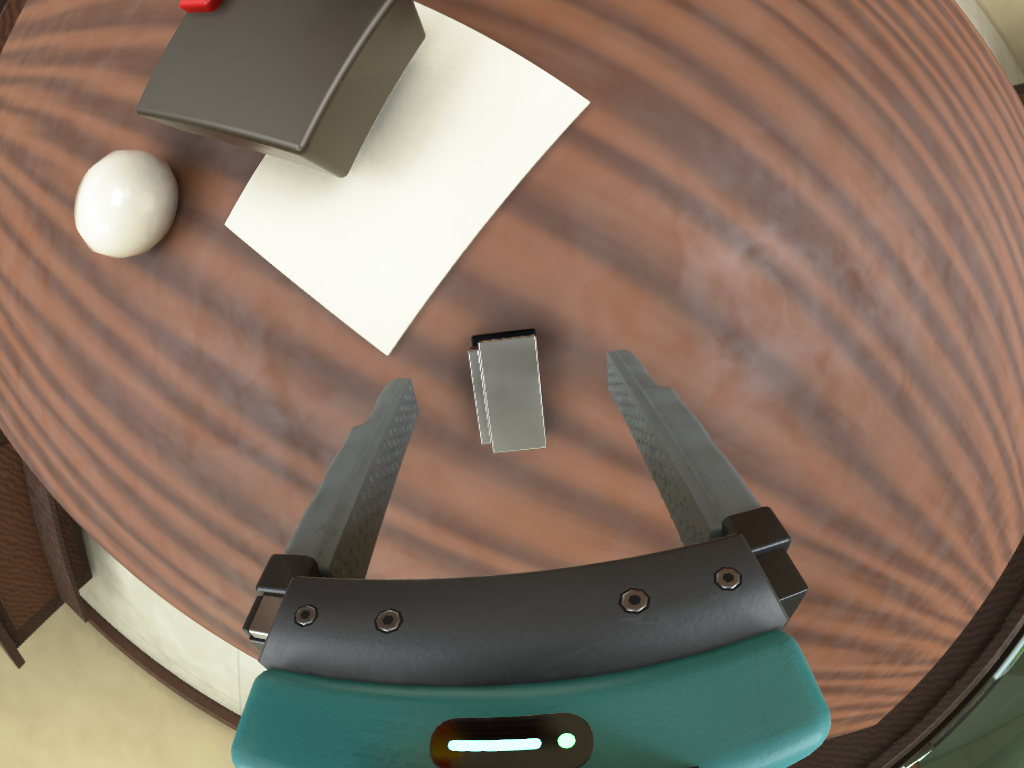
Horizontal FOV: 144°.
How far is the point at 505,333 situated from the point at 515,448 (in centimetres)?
6.0

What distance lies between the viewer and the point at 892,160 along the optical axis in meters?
0.179

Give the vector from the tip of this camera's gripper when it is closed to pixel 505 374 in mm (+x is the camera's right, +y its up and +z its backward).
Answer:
(-3, 4, -29)

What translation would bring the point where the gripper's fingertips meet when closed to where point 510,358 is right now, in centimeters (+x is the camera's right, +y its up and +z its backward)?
(0.0, 1.2, -2.7)

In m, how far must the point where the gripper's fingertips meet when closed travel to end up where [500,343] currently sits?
0.031

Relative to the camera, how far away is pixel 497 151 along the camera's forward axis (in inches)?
7.43

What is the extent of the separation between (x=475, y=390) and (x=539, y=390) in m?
0.032

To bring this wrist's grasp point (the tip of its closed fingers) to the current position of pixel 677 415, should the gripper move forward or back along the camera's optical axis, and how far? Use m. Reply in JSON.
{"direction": "back", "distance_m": 0.057}

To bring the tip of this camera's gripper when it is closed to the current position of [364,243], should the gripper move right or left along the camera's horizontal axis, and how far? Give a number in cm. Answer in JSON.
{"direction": "left", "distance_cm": 7.9}

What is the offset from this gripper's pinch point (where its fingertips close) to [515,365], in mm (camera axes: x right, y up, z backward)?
(2, 8, -28)

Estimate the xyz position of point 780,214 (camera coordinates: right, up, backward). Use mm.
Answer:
(164, 103, -196)

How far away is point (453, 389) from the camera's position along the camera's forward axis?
8.78 inches

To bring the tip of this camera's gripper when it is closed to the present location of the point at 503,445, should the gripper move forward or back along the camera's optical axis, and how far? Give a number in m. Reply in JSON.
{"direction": "forward", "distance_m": 0.038}

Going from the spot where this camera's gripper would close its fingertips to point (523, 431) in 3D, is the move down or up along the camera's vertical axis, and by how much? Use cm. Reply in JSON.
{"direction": "down", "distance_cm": 2.5}

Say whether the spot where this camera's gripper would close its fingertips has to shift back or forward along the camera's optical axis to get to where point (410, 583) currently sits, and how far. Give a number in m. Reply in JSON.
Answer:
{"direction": "back", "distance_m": 0.109}

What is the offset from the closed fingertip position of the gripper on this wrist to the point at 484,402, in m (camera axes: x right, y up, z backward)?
(-0.013, -0.010, -0.036)

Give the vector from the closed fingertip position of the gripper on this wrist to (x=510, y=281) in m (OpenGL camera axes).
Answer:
(0.000, 0.053, -0.040)

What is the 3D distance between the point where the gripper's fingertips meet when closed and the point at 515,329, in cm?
5.5

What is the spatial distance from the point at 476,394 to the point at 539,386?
0.104 feet

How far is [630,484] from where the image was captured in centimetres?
23.8
